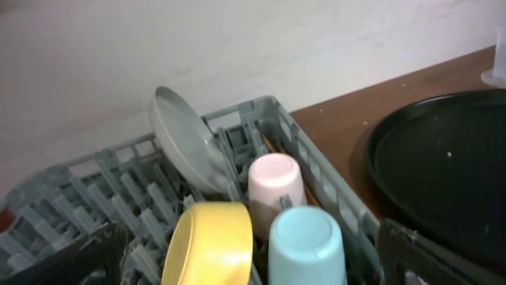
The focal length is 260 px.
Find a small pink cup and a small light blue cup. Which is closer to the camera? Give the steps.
Small pink cup: at (274, 177), depth ≈ 27.4 cm
Small light blue cup: at (306, 252), depth ≈ 19.0 cm
Comparison: 19.0 < 27.4
Closer: small light blue cup
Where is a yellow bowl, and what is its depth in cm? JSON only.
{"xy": [209, 254], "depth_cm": 20.5}
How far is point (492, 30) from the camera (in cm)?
62.5
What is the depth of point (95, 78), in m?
0.523
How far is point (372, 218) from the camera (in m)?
0.205
